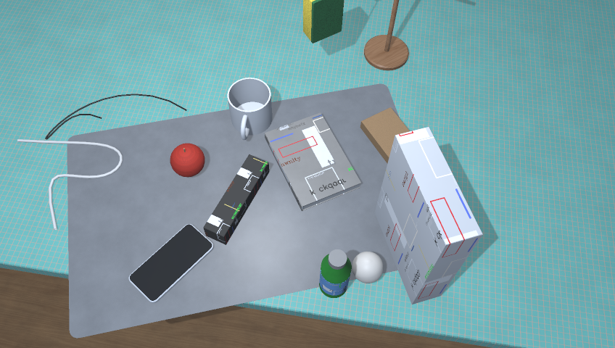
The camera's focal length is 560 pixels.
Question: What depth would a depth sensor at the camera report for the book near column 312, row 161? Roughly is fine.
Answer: around 113 centimeters

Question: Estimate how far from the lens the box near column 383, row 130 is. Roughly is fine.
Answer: around 117 centimeters

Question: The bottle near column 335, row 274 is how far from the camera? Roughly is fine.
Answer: around 93 centimeters

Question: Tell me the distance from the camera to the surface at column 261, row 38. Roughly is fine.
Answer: around 132 centimeters

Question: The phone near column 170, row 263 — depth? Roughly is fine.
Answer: around 103 centimeters

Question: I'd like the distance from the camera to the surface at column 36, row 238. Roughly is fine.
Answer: around 106 centimeters

